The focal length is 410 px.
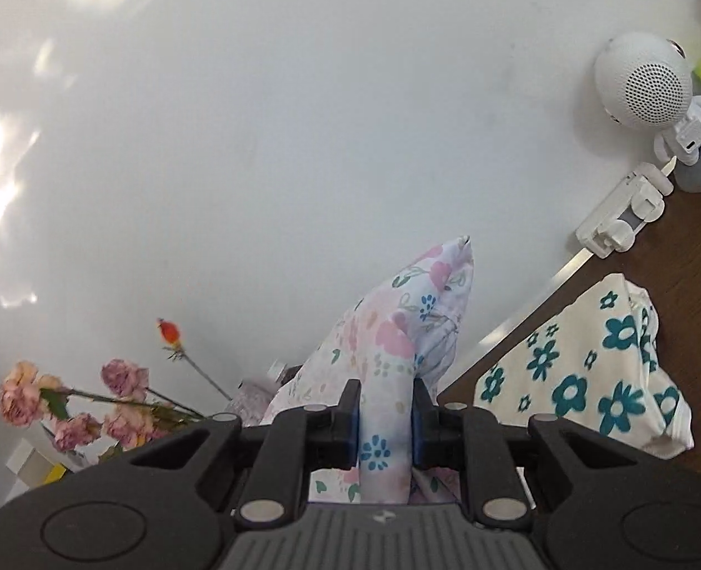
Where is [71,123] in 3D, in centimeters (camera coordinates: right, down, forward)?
(-40.7, -23.1, 46.7)

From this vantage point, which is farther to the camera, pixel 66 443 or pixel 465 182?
pixel 66 443

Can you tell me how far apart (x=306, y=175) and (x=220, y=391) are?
452mm

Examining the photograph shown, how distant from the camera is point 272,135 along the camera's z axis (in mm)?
406

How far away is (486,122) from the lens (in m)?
0.34

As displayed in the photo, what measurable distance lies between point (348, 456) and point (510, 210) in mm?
346

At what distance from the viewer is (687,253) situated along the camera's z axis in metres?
0.23

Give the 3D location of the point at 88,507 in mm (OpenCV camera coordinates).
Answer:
(-42, 34, 49)

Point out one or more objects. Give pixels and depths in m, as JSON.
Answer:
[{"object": "white robot-shaped speaker", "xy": [652, 91], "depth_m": 0.214}]

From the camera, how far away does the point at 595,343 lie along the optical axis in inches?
8.67

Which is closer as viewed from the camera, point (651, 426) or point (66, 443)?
point (651, 426)

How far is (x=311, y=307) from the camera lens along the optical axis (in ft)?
1.74

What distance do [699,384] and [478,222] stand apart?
264mm

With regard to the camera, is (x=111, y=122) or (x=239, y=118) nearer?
(x=239, y=118)

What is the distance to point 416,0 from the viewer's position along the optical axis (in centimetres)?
28.9

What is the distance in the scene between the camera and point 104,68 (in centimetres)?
40.3

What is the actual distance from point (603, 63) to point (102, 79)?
21.53 inches

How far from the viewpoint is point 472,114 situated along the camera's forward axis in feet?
1.10
